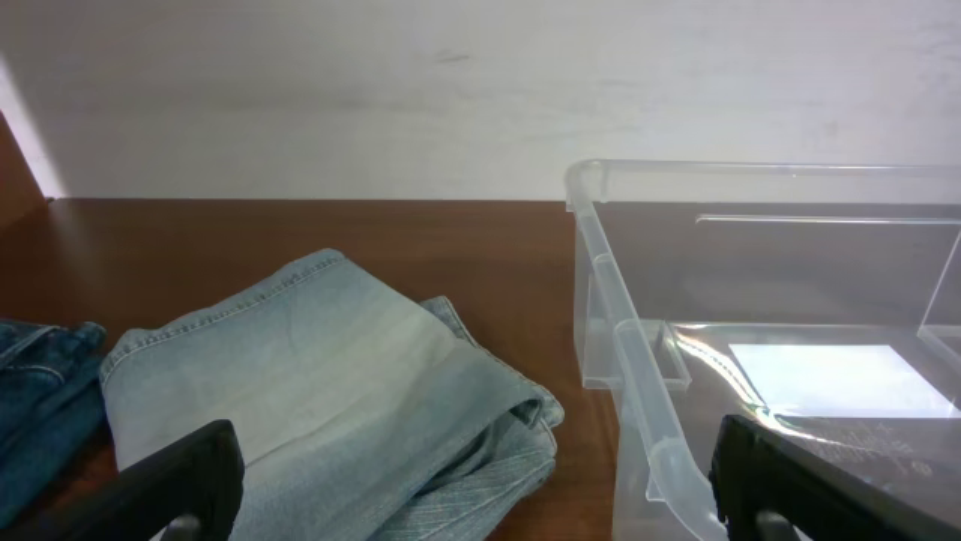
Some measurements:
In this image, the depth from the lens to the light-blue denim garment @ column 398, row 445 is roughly 9.7 inches.
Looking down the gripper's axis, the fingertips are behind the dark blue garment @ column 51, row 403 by 5.7 inches.
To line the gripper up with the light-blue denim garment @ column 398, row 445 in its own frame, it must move 4.5 inches down.
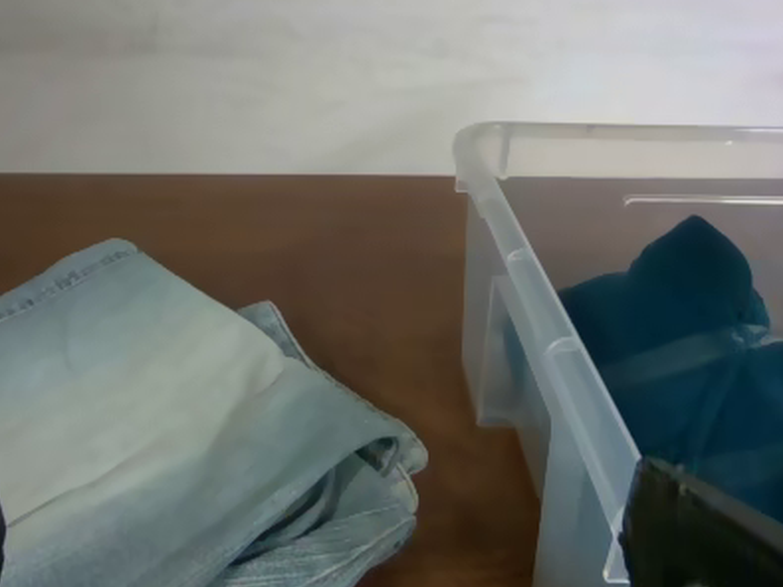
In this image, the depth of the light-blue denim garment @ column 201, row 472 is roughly 10.4 inches.
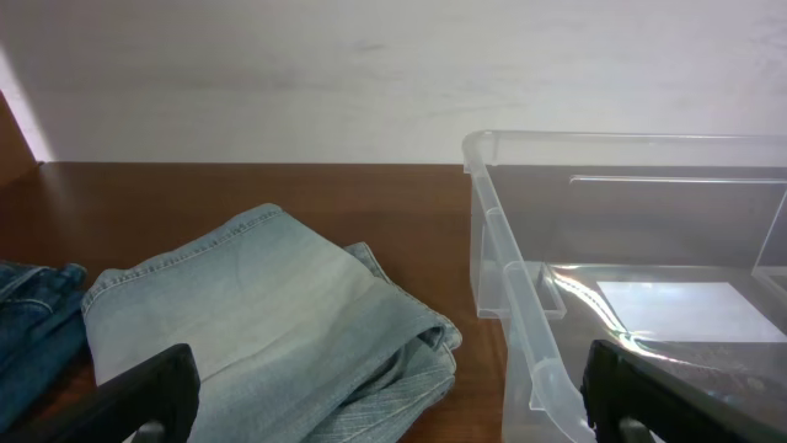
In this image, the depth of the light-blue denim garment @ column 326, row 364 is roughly 9.7 inches.
